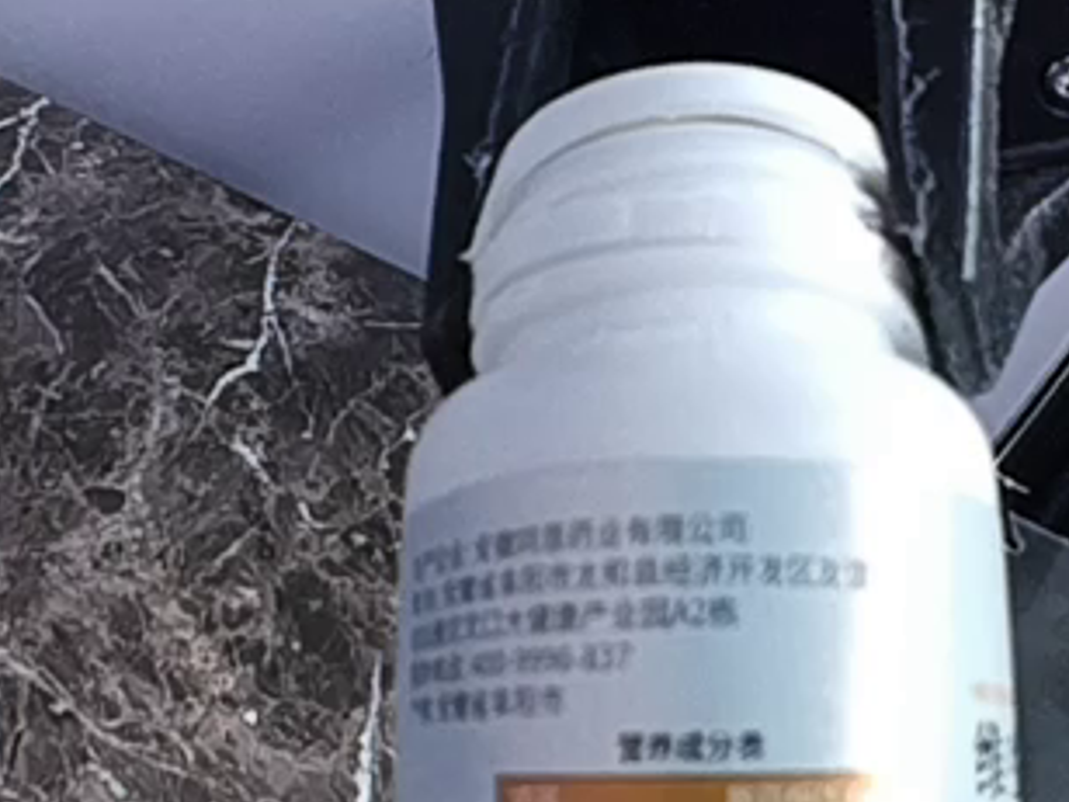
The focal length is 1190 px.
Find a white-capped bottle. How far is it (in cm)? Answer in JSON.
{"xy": [706, 755], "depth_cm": 6.9}
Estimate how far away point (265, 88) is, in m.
0.710
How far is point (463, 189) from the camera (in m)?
0.118
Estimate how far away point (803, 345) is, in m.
0.083
